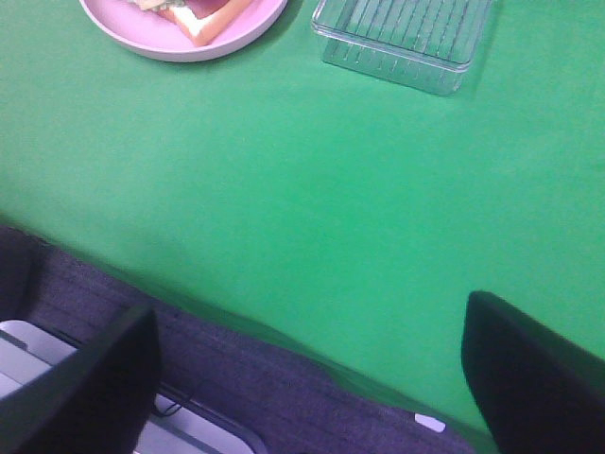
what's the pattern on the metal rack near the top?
it's made of thin wires running side by side in a grid-like pattern.
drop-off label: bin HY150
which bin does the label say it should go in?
bin HY150
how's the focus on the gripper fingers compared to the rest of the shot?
fingers are blurry, the rest is sharper
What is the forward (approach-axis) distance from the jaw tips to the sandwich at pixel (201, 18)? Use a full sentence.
To be level with the sandwich at pixel (201, 18), the gripper must still advance 35.4 cm.
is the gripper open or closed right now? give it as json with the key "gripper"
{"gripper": "open"}
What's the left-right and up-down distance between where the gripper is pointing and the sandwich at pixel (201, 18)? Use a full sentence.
The gripper is lined up with the sandwich at pixel (201, 18) once it moves 8.2 cm to the left and 8.1 cm up.
